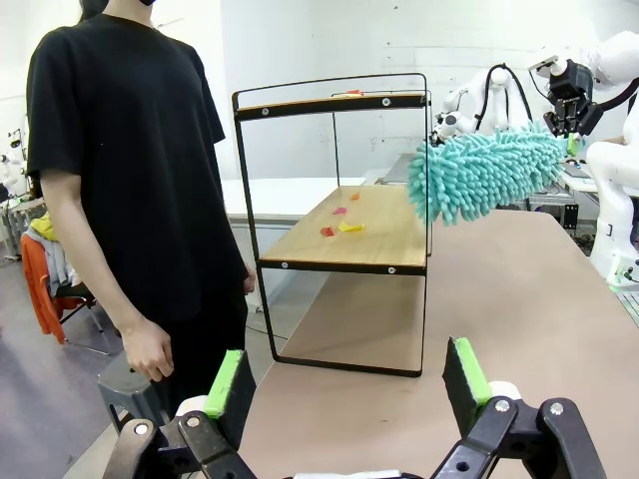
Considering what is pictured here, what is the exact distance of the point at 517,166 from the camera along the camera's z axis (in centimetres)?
42.0

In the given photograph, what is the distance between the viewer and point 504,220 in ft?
3.153

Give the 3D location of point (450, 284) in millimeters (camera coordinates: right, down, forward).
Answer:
(244, 75, 651)

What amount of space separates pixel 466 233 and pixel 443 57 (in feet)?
9.152

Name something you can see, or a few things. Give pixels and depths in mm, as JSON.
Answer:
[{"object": "shelf", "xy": [339, 264], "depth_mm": 405}]

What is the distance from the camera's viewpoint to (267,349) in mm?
1901

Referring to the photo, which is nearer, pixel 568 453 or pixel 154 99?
pixel 568 453

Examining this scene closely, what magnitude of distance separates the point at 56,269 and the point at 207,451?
2.129 meters

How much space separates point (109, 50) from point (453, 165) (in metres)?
0.579

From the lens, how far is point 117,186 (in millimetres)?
531

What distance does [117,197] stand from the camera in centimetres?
53.5

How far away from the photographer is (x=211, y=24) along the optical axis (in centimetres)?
171.5

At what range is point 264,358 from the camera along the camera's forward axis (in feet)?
6.017

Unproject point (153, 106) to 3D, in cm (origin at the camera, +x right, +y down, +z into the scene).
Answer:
(-29.6, -24.4, 55.6)

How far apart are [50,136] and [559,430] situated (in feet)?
2.065

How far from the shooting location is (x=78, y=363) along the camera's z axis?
165.5 centimetres

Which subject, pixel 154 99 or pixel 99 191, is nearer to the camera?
pixel 99 191

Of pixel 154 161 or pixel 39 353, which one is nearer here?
pixel 154 161
